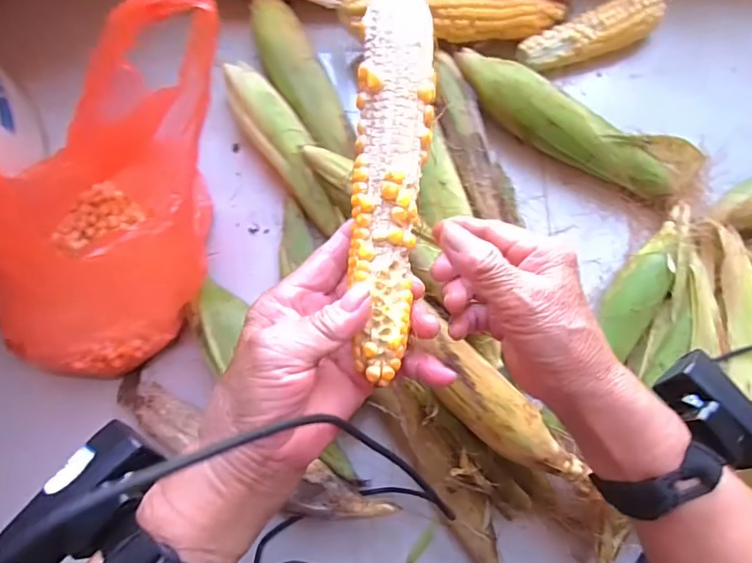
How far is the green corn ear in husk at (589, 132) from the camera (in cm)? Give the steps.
Endpoints: (455, 58), (702, 174)
Physical size ≈ 27.0 cm
Size in pixels = √((702 - 455)² + (174 - 58)²) = 273 px
Focal length ≈ 480 px
Distance from the camera = focal length · physical size / size in pixels = 480 · 27.0 / 273 = 47.5 cm
